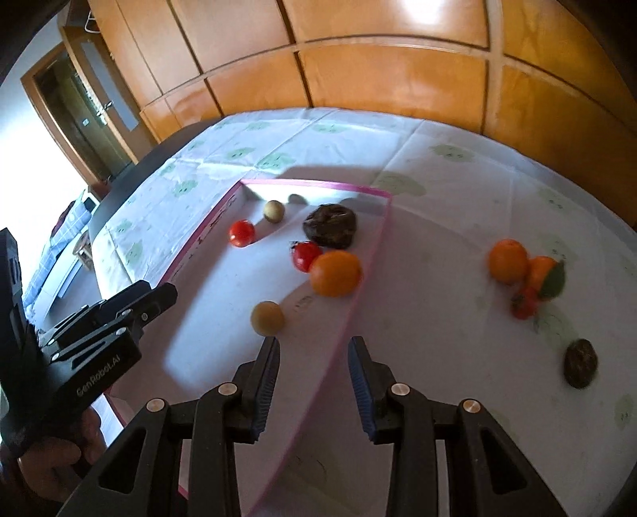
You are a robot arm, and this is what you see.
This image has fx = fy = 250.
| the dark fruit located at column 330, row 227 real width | 4.5 cm |
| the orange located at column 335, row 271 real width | 3.9 cm |
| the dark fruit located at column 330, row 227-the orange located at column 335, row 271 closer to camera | the orange |
